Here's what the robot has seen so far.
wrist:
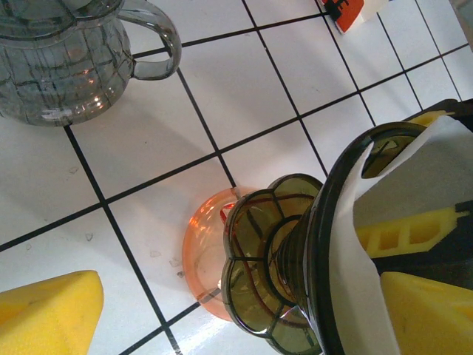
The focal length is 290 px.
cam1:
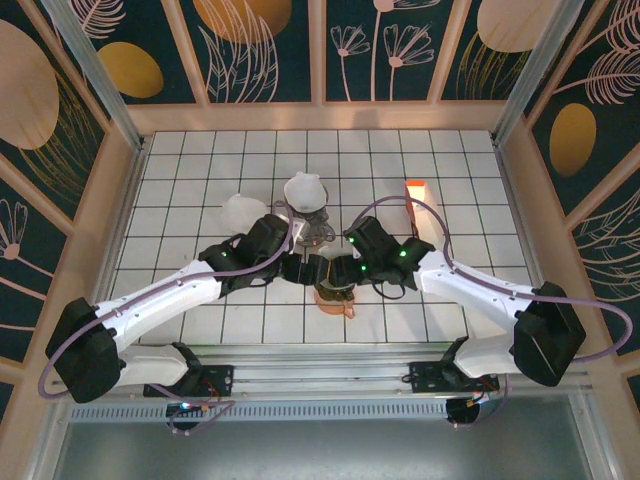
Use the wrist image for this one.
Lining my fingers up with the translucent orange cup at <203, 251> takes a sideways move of 2.7 centimeters left.
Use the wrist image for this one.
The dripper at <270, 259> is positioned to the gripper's right.
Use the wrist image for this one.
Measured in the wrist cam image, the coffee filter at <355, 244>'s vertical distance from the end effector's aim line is 2.2 centimeters up.
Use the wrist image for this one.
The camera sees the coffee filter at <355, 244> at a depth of 7.7 centimeters.
